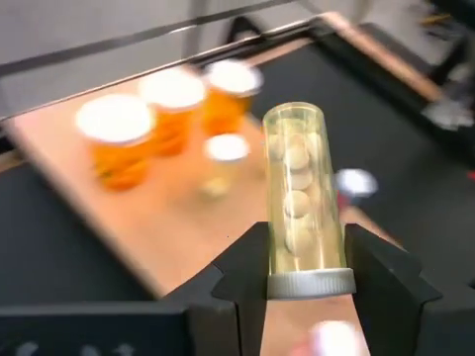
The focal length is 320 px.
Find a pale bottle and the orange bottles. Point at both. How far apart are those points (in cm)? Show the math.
Pale bottle: at (300, 203), depth ≈ 9.4 cm
Orange bottles: at (124, 139), depth ≈ 22.2 cm
Gap across the image ≈ 11.9 cm
Depth gap = 22.2 − 9.4 = 12.8 cm
Distance = √(gap across the image² + depth gap²) = √(11.9² + 12.8²) = 17.5 cm
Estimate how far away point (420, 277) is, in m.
0.067
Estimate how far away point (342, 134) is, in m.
0.494
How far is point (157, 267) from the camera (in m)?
0.242
